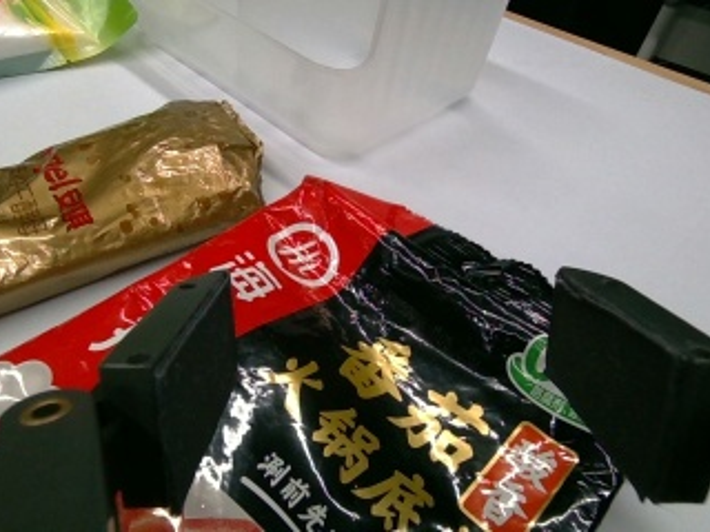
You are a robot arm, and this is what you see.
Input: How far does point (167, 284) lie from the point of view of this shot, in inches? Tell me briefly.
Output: In camera coordinates, point (167, 284) has a depth of 5.9 in.
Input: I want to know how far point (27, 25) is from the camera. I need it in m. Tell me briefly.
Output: Point (27, 25) appears at a camera distance of 0.286 m.
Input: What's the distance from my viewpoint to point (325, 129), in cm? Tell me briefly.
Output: Point (325, 129) has a depth from the camera of 24.0 cm.
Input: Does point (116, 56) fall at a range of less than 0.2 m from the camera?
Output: no
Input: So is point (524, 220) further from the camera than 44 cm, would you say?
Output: no
